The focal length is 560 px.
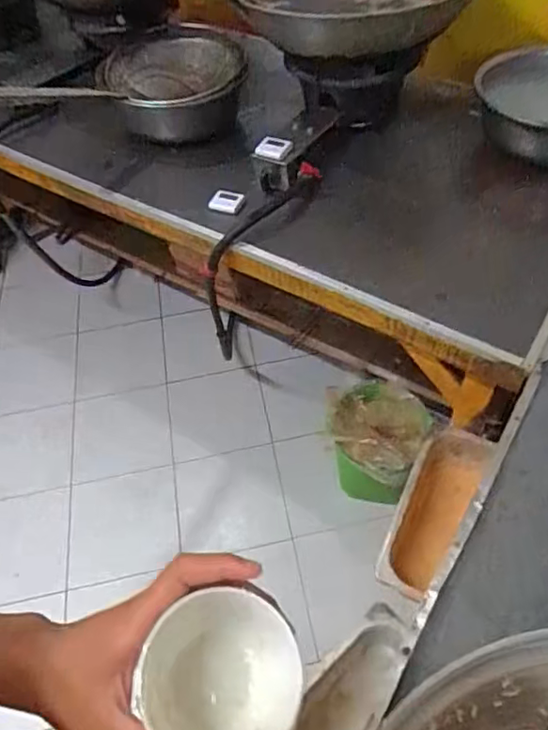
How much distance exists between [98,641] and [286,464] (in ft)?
4.254

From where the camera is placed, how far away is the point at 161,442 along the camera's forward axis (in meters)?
1.752

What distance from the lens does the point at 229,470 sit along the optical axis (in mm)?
1659

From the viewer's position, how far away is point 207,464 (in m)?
1.671

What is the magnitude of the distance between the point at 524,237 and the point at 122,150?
34.95 inches

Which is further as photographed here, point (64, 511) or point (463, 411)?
point (64, 511)

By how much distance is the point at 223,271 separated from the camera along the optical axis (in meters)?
1.615

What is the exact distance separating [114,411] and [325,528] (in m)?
0.800

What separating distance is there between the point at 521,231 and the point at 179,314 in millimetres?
1152

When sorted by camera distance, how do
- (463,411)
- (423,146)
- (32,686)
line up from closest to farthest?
(32,686), (463,411), (423,146)

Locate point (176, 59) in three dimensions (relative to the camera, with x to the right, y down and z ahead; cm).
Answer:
(-22.7, -71.1, 128.3)

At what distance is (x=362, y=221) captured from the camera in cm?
119.8

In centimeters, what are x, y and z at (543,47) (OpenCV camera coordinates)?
(56.4, -66.3, 112.1)

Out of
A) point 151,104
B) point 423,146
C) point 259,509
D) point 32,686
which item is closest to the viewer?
point 32,686

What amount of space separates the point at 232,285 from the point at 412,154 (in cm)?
61.9

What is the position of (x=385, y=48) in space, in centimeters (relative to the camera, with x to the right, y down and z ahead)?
(21.5, -60.9, 104.4)

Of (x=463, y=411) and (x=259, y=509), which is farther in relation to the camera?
(x=259, y=509)

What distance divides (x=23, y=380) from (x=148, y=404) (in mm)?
467

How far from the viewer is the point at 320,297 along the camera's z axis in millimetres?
1002

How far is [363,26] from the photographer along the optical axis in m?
0.988

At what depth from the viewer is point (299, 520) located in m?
1.535

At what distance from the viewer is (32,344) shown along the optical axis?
202.4 centimetres

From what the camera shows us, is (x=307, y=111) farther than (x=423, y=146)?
No
